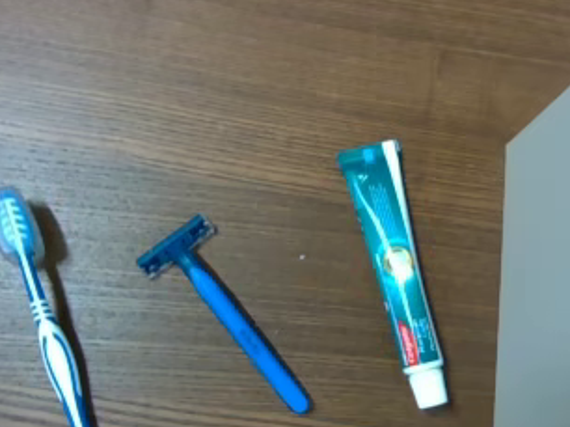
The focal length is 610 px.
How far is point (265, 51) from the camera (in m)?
0.338
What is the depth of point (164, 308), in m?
0.312
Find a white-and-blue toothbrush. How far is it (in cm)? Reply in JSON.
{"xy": [10, 217], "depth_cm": 28.3}
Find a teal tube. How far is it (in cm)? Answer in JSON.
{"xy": [369, 165], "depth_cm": 32.9}
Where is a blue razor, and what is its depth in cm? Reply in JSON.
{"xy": [172, 250], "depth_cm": 30.4}
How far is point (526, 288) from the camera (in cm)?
30.3
